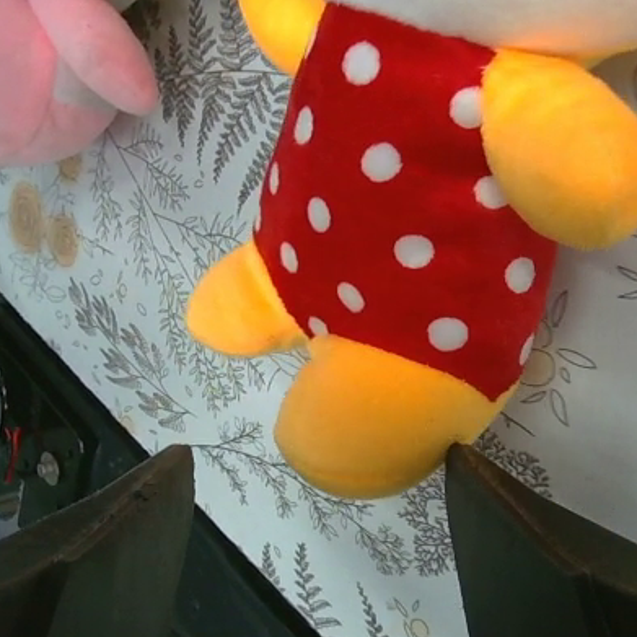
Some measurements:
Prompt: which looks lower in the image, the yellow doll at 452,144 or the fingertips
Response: the fingertips

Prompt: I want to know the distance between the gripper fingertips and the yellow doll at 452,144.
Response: 74 mm

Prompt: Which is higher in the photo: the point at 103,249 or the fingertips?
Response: the point at 103,249

